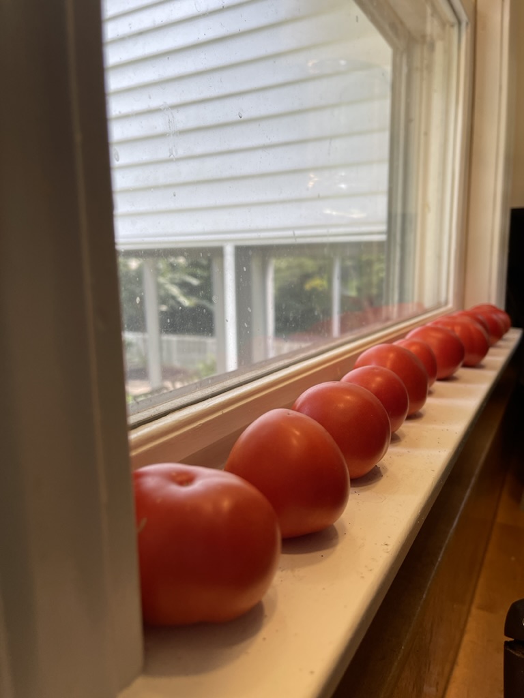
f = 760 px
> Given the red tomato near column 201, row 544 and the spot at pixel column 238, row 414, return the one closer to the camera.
Looks like the red tomato near column 201, row 544.
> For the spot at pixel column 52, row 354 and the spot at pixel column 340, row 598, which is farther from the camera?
Farther: the spot at pixel column 340, row 598
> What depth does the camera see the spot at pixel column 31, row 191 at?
I'd say 0.283 m.
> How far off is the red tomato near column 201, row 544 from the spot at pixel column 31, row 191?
Approximately 0.158 m.
